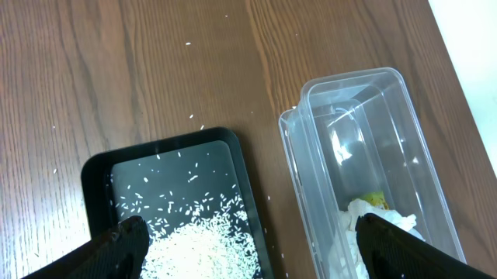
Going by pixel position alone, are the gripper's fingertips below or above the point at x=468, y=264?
Above.
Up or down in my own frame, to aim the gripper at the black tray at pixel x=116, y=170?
Down.
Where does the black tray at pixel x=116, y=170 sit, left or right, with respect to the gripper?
Left.
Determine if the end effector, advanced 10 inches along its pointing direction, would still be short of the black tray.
No.
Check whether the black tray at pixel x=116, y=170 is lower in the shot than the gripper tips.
No.
